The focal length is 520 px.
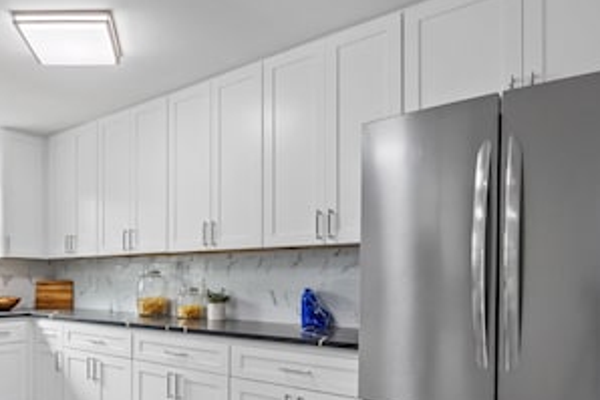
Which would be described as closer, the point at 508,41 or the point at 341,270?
the point at 508,41

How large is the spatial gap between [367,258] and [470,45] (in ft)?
3.55

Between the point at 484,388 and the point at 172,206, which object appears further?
the point at 172,206

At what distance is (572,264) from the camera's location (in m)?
1.81

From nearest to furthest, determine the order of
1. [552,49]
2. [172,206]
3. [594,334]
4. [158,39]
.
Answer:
[594,334] < [552,49] < [158,39] < [172,206]

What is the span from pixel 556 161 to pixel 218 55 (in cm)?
197

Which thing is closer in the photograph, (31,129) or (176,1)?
(176,1)

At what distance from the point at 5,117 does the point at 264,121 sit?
231 centimetres

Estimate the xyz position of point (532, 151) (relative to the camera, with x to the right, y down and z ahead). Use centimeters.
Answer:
(70, -13, 192)

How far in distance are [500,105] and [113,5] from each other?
1743mm

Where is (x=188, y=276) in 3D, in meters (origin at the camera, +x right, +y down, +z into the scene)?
(-0.88, 0.60, 3.88)

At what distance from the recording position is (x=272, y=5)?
2.68 meters

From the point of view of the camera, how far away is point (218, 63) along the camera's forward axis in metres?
3.29

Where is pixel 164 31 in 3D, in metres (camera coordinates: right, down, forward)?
(-0.75, -0.89, 2.81)

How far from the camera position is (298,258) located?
3405mm

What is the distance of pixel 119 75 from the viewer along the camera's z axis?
10.8ft

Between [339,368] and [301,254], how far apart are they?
3.61 feet

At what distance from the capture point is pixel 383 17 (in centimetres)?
287

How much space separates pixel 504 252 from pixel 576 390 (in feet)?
1.54

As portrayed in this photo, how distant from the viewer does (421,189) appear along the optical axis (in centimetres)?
210

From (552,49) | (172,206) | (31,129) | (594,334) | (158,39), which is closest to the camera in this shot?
(594,334)

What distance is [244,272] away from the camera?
3.62m

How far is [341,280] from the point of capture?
10.5 ft
